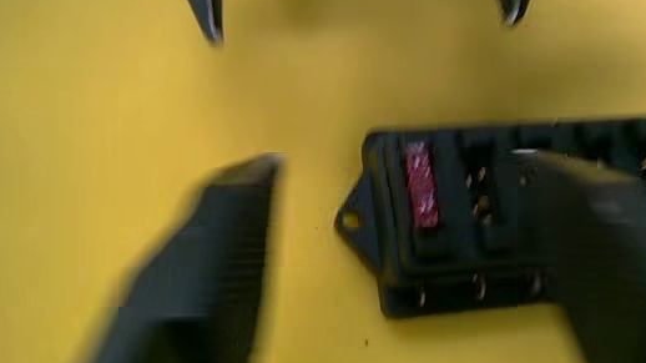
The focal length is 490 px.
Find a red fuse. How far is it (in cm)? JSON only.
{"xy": [417, 152], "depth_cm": 12.7}
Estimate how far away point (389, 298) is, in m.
0.12
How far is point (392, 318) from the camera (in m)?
0.12
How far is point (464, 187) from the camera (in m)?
0.12
